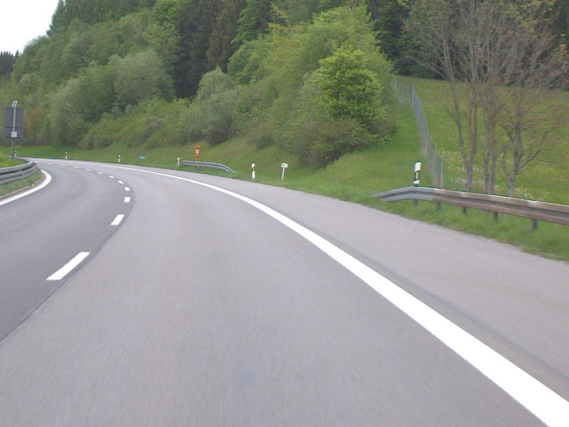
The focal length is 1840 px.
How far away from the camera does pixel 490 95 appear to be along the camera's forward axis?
205 ft

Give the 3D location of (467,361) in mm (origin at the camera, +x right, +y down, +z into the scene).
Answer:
(1351, 1083, 13596)

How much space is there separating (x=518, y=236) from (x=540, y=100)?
27431mm

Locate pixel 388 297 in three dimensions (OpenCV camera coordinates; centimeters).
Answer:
(111, 88, 1958)

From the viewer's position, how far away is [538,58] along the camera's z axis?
193 feet

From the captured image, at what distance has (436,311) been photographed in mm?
17877

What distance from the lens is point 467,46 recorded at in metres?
62.4

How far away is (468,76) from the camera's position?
62907mm

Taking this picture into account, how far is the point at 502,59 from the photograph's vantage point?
6157 centimetres

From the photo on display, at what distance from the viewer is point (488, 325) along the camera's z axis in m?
16.4

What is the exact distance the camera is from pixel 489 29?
6227cm

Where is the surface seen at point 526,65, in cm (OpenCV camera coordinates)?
(813, -494, 6180)

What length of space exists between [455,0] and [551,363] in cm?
4924

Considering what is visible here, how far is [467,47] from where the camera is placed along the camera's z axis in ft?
203
